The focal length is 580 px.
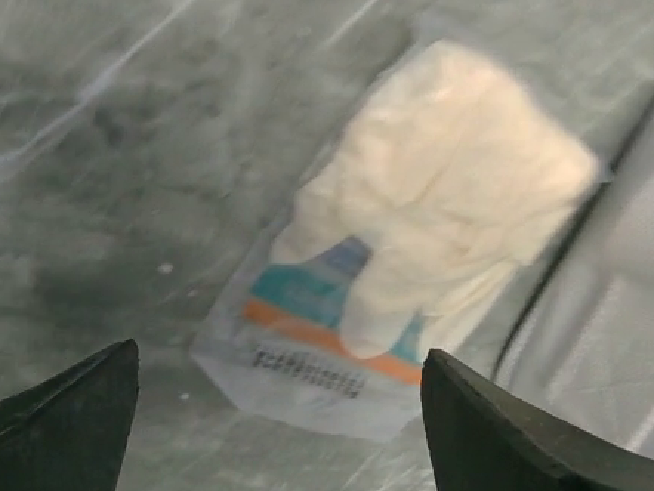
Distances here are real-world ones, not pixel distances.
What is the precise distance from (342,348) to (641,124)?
128mm

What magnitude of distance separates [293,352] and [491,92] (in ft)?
0.312

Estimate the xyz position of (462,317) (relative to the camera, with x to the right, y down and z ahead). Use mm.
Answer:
(48, 26, 208)

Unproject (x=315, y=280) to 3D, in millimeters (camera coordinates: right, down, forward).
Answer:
(-3, 11, 174)

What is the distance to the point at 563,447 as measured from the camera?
83mm

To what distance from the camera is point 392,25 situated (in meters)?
0.150

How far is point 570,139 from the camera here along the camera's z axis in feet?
0.592

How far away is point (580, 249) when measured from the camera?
20.3 cm

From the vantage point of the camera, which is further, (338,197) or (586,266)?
(586,266)

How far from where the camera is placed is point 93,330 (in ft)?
0.490

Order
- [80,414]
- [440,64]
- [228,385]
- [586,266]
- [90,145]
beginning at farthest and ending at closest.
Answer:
[586,266]
[228,385]
[440,64]
[90,145]
[80,414]

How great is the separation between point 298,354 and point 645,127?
140mm

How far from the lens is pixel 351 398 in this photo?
0.202 m

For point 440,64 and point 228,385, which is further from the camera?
point 228,385

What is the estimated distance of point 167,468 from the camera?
0.591 feet

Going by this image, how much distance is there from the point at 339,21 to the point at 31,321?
10.6 cm

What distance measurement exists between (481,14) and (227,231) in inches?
3.51

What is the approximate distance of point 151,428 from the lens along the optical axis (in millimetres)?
170

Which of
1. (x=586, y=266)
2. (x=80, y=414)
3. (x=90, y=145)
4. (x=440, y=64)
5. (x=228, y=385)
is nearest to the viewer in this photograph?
(x=80, y=414)

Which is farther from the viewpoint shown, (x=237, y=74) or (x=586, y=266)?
(x=586, y=266)

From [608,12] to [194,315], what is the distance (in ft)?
0.492

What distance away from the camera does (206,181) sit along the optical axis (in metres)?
0.146

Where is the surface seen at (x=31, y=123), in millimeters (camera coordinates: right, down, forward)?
(-64, -26, 123)
